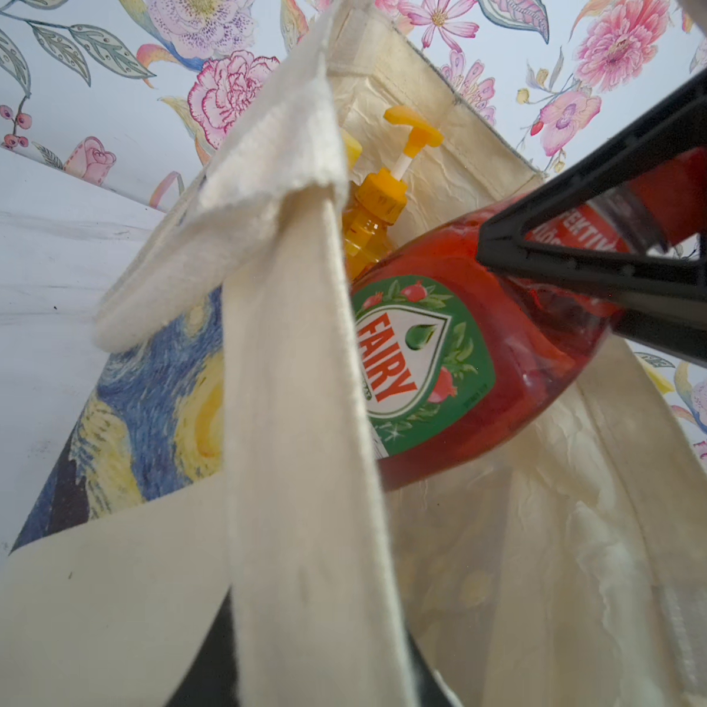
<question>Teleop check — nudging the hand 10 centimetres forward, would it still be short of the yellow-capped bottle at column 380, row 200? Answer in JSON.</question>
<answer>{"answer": true}</answer>
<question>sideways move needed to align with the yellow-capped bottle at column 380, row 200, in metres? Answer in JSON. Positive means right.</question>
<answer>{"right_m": 0.049}</answer>
